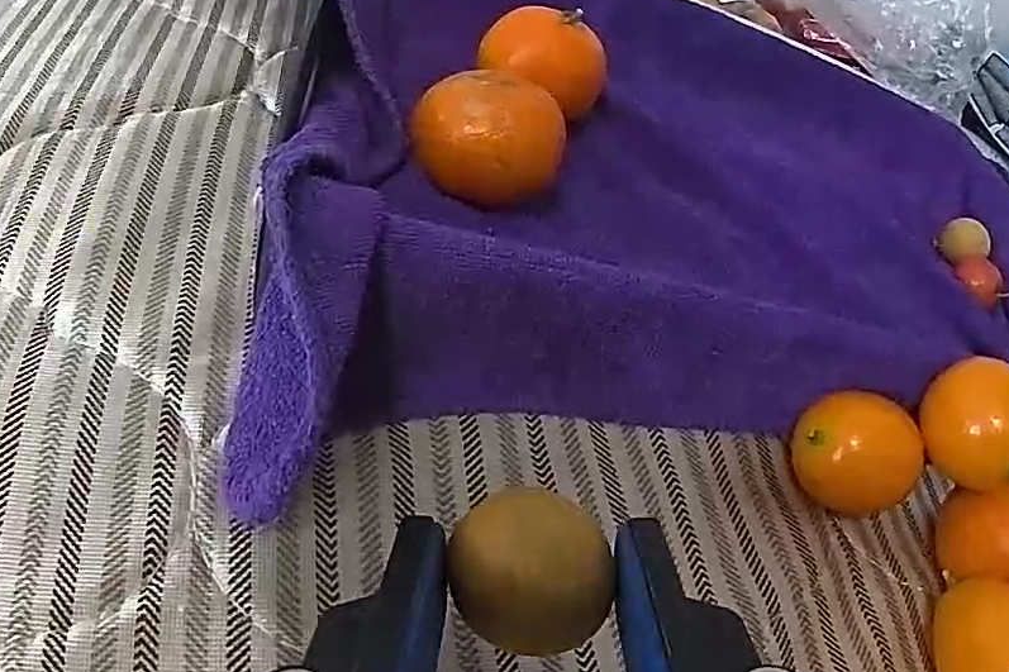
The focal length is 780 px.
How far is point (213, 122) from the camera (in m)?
0.207
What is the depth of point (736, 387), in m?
0.177
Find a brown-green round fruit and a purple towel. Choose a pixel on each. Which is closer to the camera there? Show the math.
Brown-green round fruit: pixel (532, 568), depth ≈ 10.8 cm
Purple towel: pixel (707, 249), depth ≈ 23.3 cm
Compare the depths: 10.8 < 23.3
Answer: brown-green round fruit
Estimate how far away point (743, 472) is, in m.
0.186
